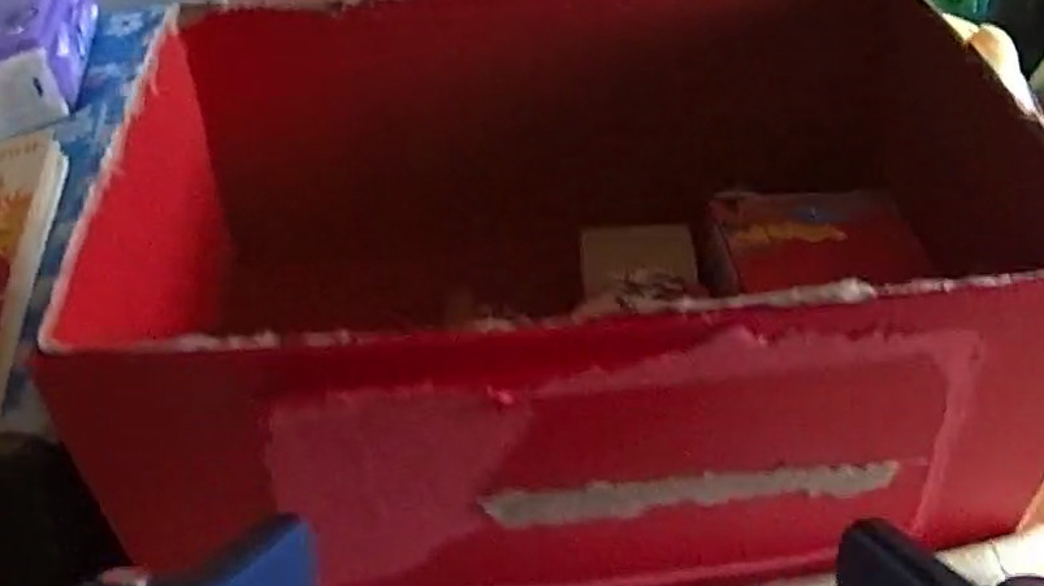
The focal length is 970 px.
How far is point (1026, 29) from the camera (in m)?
0.519
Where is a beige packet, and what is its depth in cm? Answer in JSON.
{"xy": [636, 264], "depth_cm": 37.5}
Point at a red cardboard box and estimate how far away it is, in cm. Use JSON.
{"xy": [688, 446], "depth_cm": 24.8}
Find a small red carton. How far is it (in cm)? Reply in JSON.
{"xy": [818, 238], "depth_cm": 37.3}
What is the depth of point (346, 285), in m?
0.413
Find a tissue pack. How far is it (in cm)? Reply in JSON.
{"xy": [18, 43], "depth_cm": 49.4}
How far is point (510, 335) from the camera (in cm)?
21.2
